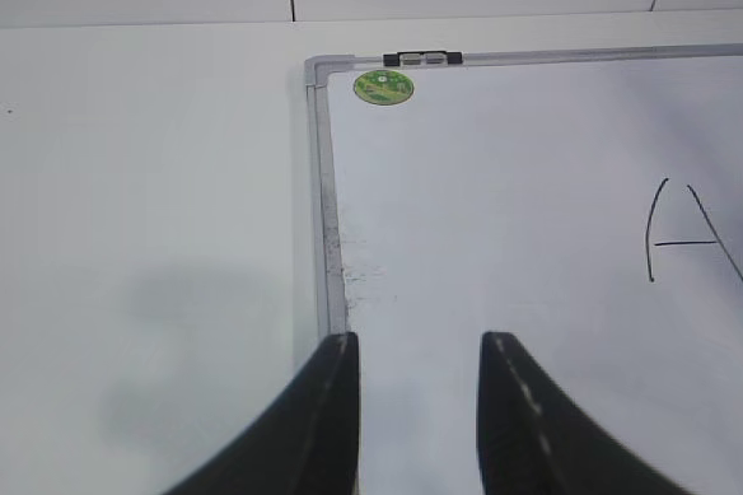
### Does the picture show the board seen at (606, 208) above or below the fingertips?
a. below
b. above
b.

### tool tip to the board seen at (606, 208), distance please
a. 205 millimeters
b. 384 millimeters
b.

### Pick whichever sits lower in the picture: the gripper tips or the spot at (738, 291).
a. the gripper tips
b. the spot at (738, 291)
a.

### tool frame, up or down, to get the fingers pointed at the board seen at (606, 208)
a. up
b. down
b.

